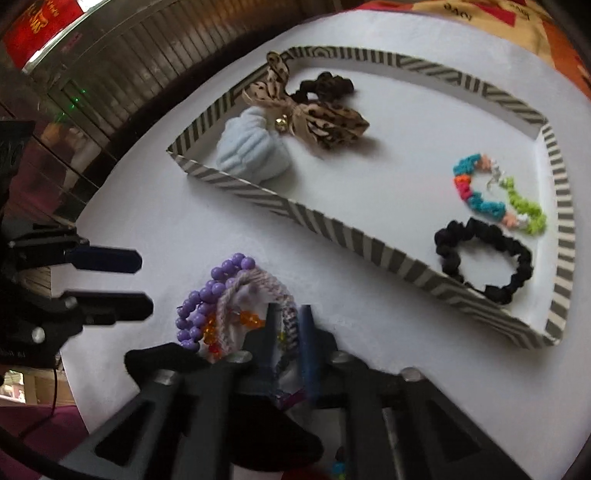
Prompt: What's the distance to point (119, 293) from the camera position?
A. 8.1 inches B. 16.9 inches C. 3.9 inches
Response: C

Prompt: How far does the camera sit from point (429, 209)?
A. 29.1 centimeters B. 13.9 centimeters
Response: B

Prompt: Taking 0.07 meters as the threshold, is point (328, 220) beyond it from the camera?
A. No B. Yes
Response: B

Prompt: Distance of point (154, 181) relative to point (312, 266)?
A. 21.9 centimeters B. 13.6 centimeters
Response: A

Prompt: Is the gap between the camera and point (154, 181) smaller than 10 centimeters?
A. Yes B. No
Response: B

